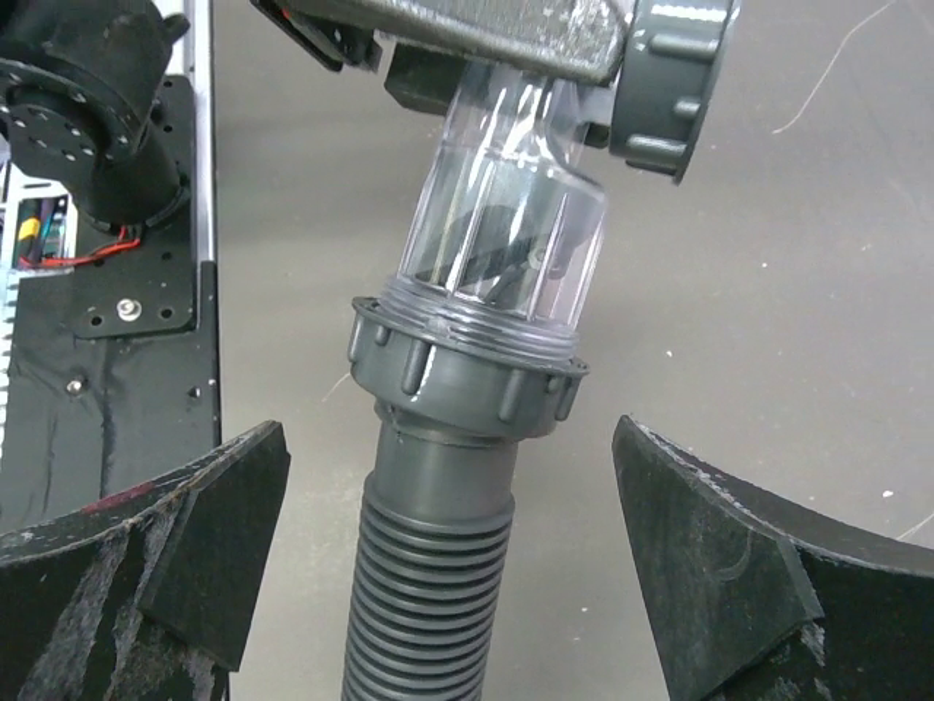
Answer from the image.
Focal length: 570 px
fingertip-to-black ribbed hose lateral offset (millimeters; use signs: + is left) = 4
